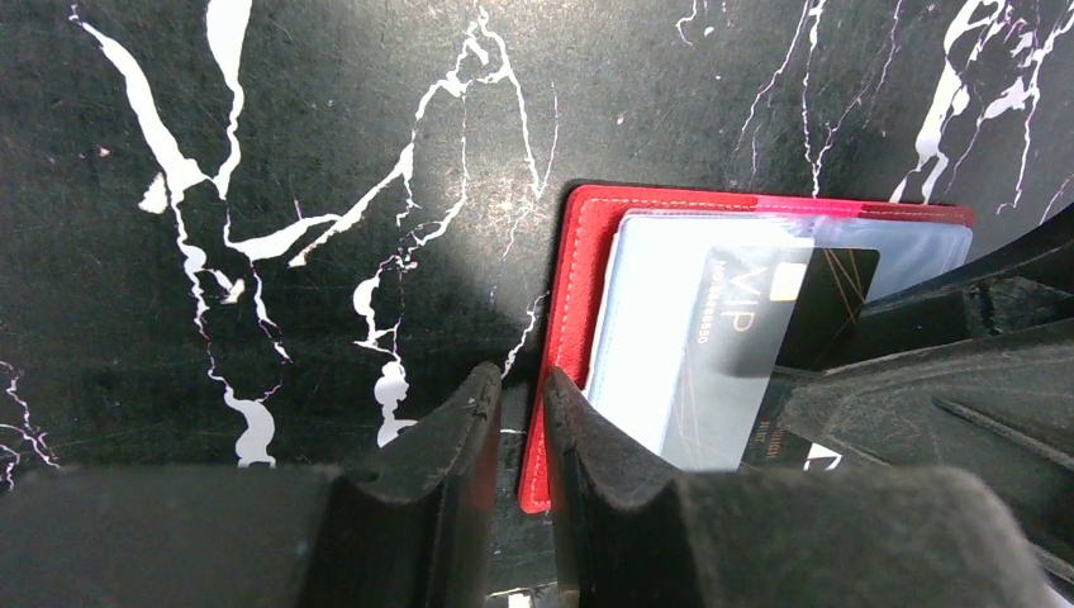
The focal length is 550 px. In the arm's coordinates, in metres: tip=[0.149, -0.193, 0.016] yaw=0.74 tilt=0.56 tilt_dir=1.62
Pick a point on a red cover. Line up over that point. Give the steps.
Red cover: pixel (598, 203)
Where the gripper would land: (514, 368)
Error right in the image ≈ 0.022 m
Error up in the image ≈ 0.045 m
Image right, in the arm's axes = (cos(yaw), sin(yaw)) = (cos(0.74), sin(0.74)) = (0.738, 0.674)
Image up, in the arm's axes = (-sin(yaw), cos(yaw)) = (-0.674, 0.738)
Move = error right * image right + error up * image up = 0.022 * (0.738, 0.674) + 0.045 * (-0.674, 0.738) = (-0.014, 0.048) m
New position = tip + move = (0.149, -0.193) + (-0.014, 0.048) = (0.135, -0.145) m
Distance to move = sqrt((-0.014)^2 + 0.048^2) = 0.050 m
Lined up before the move (within 0.02 m)? 0.050 >= 0.02, so no
